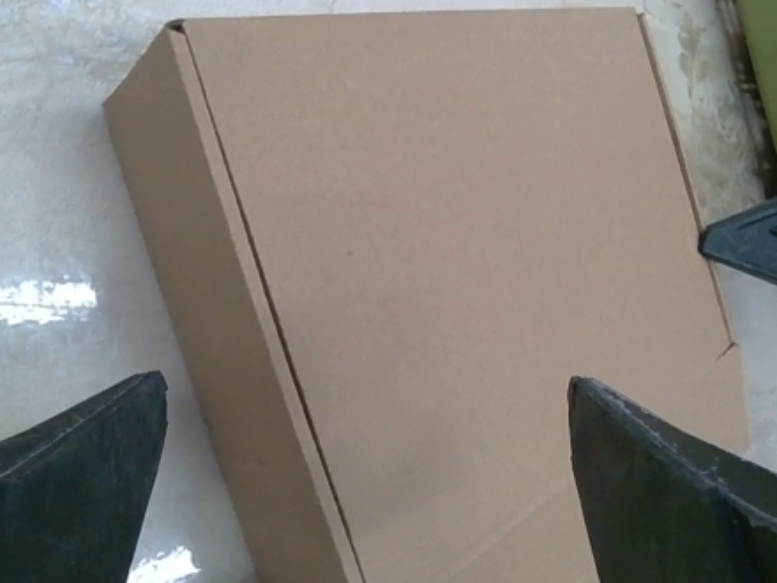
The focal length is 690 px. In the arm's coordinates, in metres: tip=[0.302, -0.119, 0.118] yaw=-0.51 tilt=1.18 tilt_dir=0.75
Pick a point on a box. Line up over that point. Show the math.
Box: pixel (415, 218)
Spot straight below the gripper: (177, 408)
Gap right in the picture ≈ 0.053 m
Gap up in the picture ≈ 0.063 m
Picture right, in the arm's axes = (cos(yaw), sin(yaw)) = (cos(-0.51), sin(-0.51)) = (0.873, -0.488)
Picture up, in the arm's axes = (-sin(yaw), cos(yaw)) = (0.488, 0.873)
Move = gap right × picture right + gap up × picture up = 0.053 × (0.873, -0.488) + 0.063 × (0.488, 0.873) = (0.077, 0.029) m
New position = tip + move = (0.302, -0.119) + (0.077, 0.029) = (0.379, -0.090) m
Distance to move = √(0.077² + 0.029²) = 0.082 m
Already lined up (within 0.02 m)? 0.082 ≥ 0.02, so no
